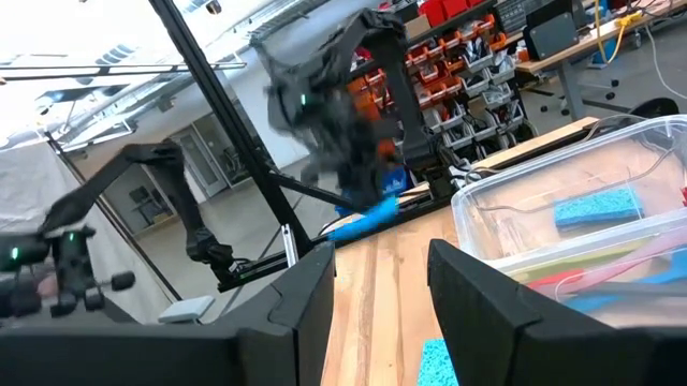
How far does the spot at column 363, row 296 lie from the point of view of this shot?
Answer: Roughly 607 millimetres.
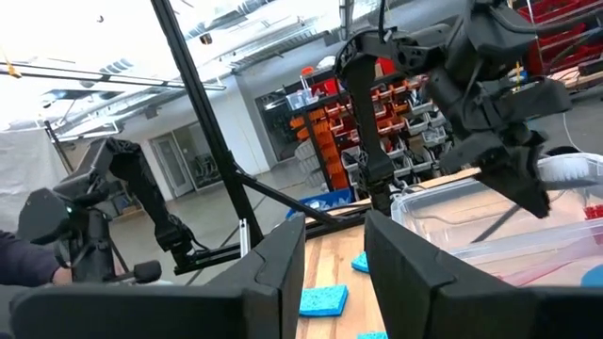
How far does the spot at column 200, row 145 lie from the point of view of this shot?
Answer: Roughly 5319 millimetres.
